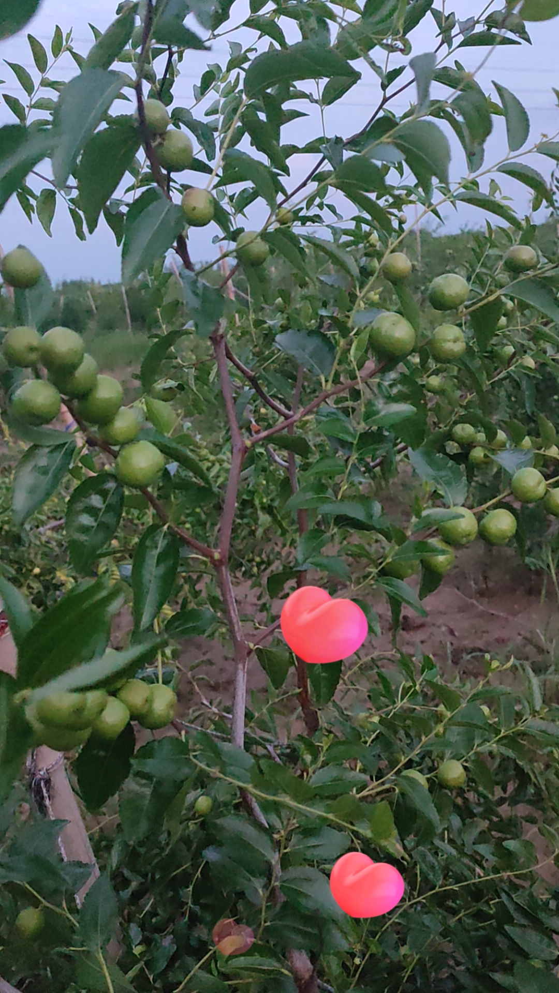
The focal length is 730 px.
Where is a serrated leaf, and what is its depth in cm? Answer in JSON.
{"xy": [81, 116], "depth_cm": 36.3}
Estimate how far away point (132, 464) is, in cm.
43.5
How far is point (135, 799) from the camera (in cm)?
48.7
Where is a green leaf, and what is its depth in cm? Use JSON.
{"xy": [102, 668], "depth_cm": 32.8}
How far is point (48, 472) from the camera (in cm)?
43.6
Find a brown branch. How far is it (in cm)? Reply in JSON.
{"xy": [317, 404], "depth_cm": 57.6}
